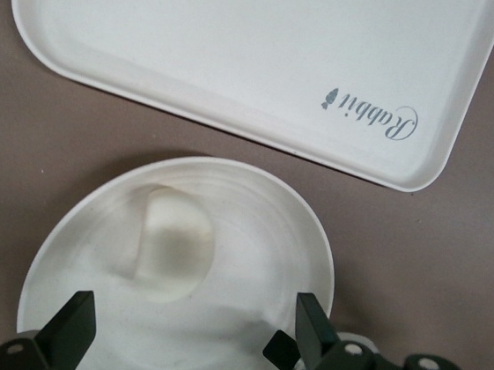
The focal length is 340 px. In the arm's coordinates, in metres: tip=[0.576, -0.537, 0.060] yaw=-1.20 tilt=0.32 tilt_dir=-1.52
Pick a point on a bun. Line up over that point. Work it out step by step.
Bun: pixel (172, 243)
Where the gripper would land: (173, 266)
Error right in the picture ≈ 0.000 m
Error up in the picture ≈ 0.016 m
Picture right, in the arm's axes = (cos(yaw), sin(yaw)) = (cos(-1.20), sin(-1.20)) = (0.362, -0.932)
Picture up, in the arm's axes = (-sin(yaw), cos(yaw)) = (0.932, 0.362)
Move = error right * picture right + error up * picture up = 0.000 * (0.362, -0.932) + 0.016 * (0.932, 0.362) = (0.015, 0.006) m
Target = tip + move = (0.576, -0.537) + (0.015, 0.006) = (0.591, -0.531) m
Distance to move = sqrt(0.015^2 + 0.006^2) = 0.016 m
Lined up to begin with (within 0.02 m)? 0.016 < 0.02, so yes
